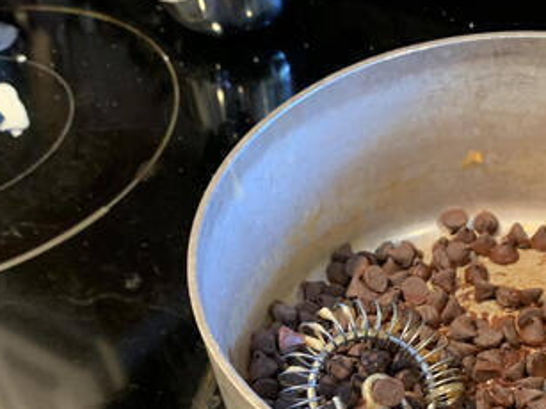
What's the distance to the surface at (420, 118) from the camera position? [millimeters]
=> 444
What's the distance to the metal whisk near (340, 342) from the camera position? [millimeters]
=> 400
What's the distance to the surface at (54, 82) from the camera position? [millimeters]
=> 554
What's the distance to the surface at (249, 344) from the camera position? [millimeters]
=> 427
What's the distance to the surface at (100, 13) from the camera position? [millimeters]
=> 591
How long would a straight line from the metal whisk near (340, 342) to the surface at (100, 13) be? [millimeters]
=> 269
